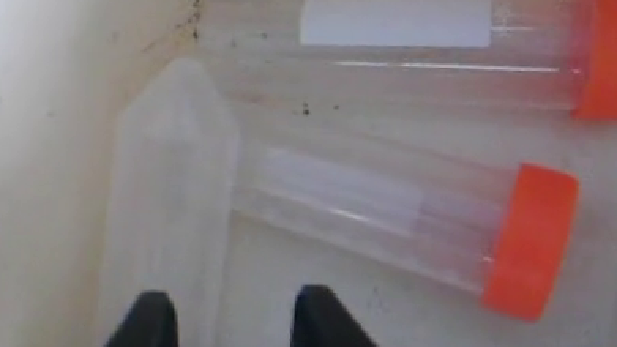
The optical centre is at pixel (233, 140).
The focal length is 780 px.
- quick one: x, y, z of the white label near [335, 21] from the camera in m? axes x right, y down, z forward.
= [0.027, -0.031, 0.202]
